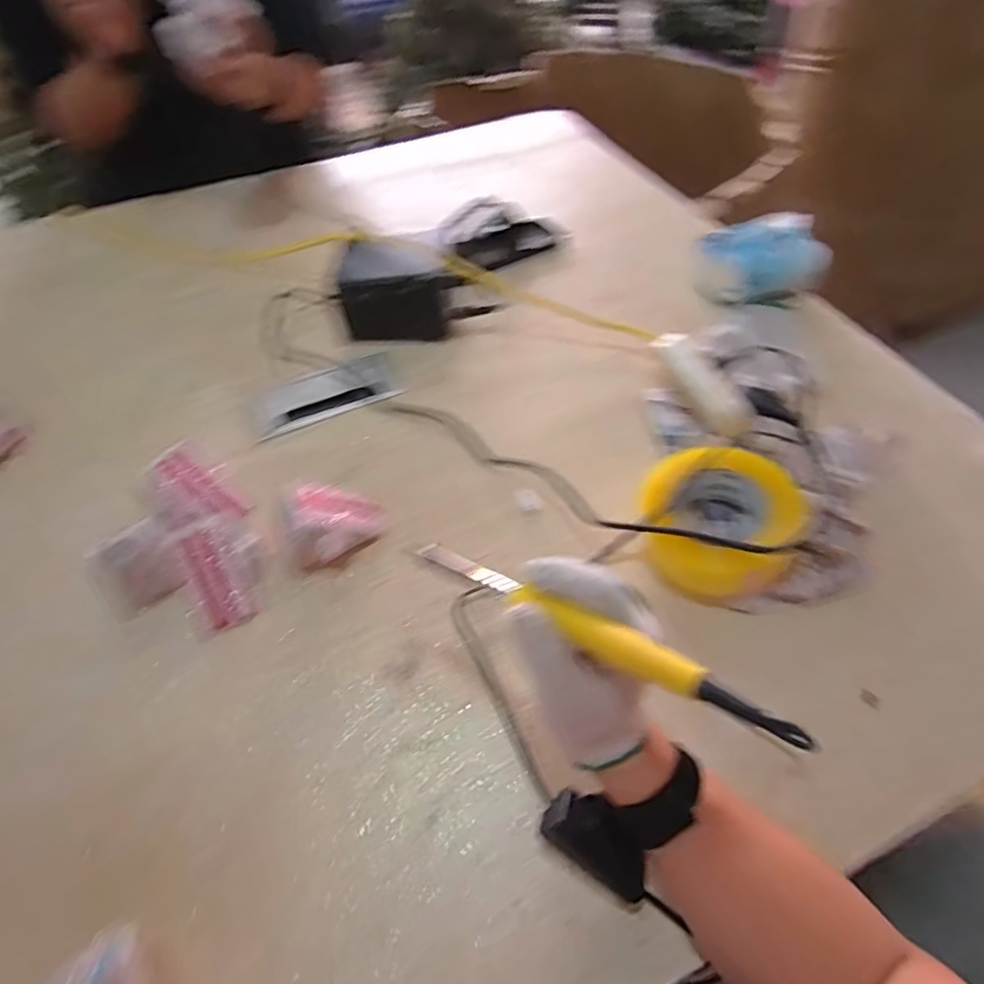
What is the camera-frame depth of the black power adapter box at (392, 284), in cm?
71.7
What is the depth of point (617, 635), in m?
0.30
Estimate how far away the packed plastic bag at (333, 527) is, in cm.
52.9
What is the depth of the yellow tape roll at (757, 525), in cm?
51.3
